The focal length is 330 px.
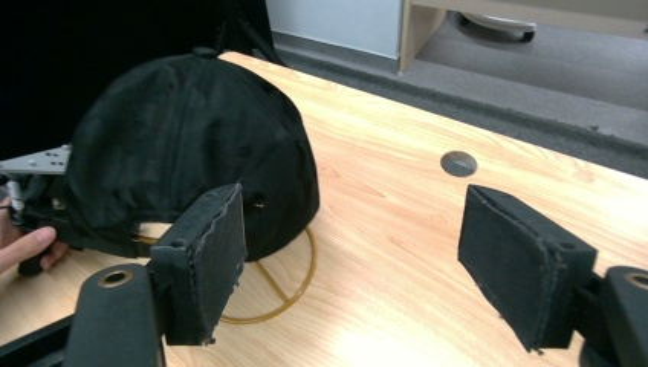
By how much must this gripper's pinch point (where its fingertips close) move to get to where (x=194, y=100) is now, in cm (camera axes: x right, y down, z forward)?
(-8.7, -5.7, 8.9)

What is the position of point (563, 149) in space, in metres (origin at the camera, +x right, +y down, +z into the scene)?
(0.931, -0.132, 1.281)

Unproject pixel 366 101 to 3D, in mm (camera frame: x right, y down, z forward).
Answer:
(74, -142, 579)

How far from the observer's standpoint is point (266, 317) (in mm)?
360

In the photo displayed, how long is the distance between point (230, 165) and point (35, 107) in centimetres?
147.9

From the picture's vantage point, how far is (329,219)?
1.423 feet

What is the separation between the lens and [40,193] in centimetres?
36.8

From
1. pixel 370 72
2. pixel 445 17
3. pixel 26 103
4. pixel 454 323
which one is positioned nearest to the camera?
pixel 454 323

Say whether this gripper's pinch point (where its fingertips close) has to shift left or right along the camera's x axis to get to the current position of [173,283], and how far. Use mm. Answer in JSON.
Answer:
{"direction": "left", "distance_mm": 39}

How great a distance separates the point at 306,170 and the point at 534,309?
0.197m

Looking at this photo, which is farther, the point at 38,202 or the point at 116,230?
the point at 38,202

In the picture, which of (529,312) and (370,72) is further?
(370,72)

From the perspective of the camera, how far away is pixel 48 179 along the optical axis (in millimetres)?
368

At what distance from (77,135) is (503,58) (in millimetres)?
1840

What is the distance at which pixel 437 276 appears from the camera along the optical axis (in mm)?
371

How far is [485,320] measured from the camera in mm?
337

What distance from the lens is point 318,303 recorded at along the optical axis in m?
0.366

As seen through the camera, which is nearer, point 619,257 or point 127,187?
point 127,187

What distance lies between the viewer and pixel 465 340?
0.328m

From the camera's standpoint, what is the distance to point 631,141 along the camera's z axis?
1.213 m

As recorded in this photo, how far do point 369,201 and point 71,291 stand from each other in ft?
1.291

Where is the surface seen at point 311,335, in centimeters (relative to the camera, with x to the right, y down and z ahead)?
(-1.3, 15.9, 34.6)

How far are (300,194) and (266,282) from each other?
0.183 metres

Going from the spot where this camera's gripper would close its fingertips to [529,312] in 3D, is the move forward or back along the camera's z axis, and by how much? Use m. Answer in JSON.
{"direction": "back", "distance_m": 0.041}

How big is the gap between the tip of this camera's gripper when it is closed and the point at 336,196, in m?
0.344

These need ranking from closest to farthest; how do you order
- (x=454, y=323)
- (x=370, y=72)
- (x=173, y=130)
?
(x=173, y=130) < (x=454, y=323) < (x=370, y=72)

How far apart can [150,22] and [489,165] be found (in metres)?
1.585
